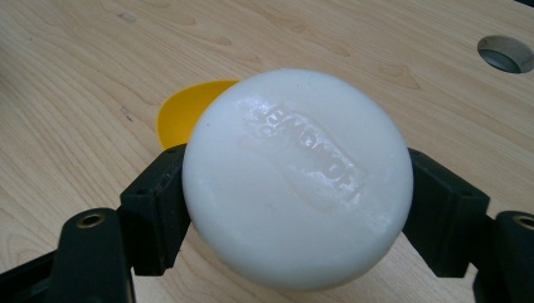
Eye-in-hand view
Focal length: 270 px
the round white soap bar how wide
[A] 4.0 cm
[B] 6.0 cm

B

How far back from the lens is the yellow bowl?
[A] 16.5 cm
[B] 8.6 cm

A

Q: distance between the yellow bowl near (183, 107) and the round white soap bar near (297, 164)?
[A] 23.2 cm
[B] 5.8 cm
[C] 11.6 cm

C

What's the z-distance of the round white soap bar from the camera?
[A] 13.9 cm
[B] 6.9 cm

B

